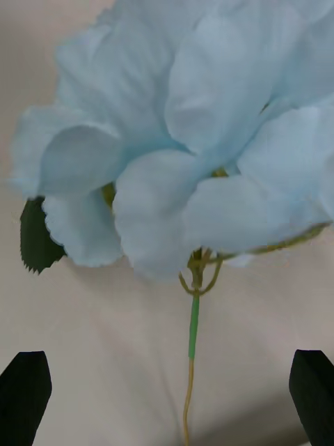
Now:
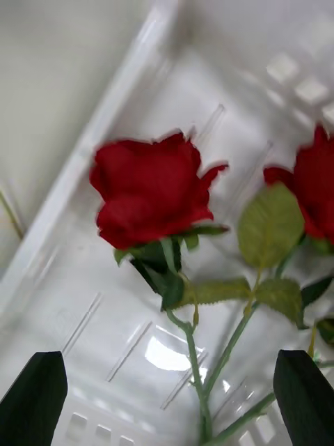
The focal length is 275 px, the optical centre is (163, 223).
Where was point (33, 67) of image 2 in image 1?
[269, 340]
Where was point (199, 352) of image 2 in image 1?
out of view
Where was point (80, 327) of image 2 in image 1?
out of view
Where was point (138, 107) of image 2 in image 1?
out of view
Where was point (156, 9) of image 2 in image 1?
out of view
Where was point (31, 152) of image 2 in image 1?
[229, 401]
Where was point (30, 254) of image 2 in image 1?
out of view
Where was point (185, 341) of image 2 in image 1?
out of view
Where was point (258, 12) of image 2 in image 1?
out of view
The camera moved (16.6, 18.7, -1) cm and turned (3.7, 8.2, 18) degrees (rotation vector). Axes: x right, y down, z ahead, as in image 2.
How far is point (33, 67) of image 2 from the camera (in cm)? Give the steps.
In image 1: (269, 340)
Lens distortion: small
Corrected for the turn = (269, 340) rotated by (-3.7, -8.2, -18) degrees = (261, 323)
Shift in y = 323 - 67 = 256 px
Pixels from centre = 323 - 223 = 100 px
Depth = (focal length · move down - pixels from centre · move ahead) / shift = (275 · 18.7 - 100 · (-1)) / 256 = (5142.5 - (-100)) / 256 = 5242.5 / 256 = 20.5 cm
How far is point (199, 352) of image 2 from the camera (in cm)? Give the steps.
In image 1: out of view, so can't triangulate
Depth by eye ≈ 24.1 cm
